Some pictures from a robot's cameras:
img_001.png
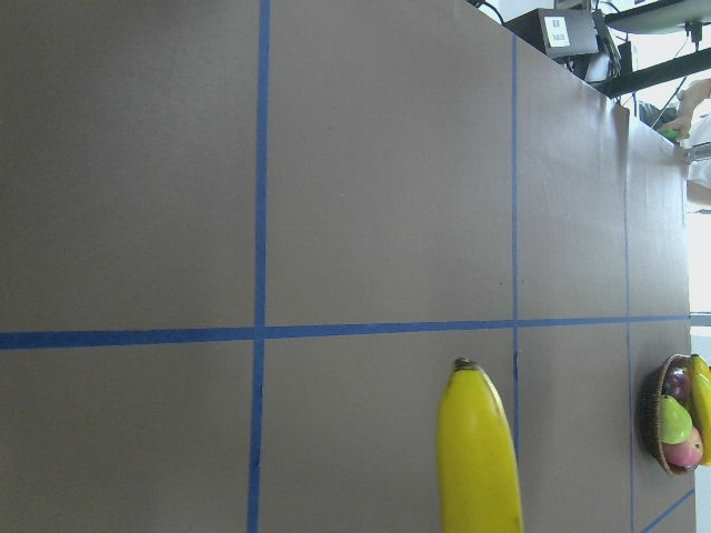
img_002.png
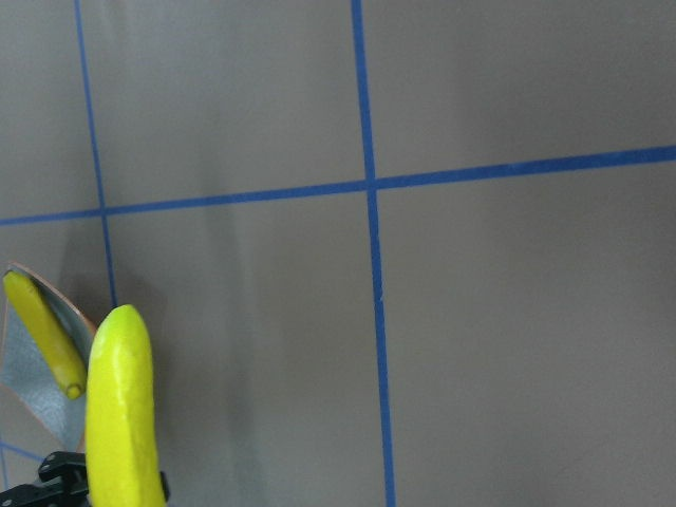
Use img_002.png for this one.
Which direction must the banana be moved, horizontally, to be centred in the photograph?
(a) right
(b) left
a
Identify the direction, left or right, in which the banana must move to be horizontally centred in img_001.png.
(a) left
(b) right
a
